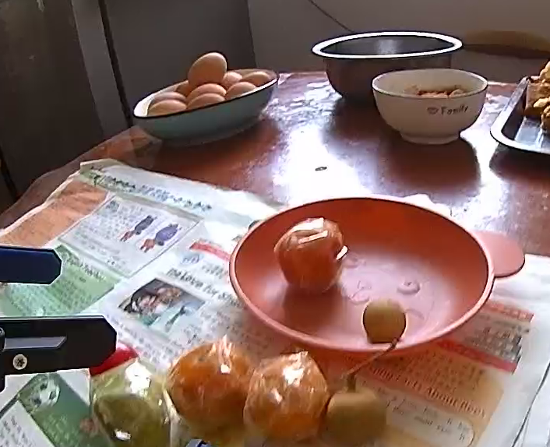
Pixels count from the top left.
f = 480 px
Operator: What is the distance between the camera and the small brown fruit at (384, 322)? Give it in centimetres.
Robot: 22.9
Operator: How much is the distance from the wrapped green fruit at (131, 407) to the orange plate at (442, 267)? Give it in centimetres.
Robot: 19.1
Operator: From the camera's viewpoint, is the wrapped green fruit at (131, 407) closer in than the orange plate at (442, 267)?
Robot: yes
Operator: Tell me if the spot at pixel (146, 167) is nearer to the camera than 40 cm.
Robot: no
